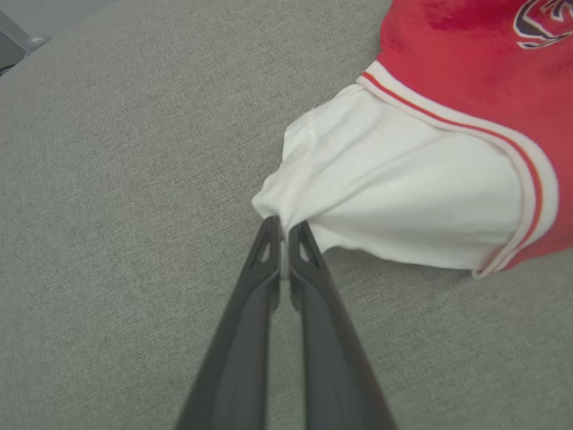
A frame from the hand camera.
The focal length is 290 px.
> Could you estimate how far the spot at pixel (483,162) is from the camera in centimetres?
12.4 cm
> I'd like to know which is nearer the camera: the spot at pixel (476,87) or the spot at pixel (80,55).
the spot at pixel (476,87)
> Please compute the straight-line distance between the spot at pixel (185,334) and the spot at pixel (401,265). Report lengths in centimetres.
12.9 cm
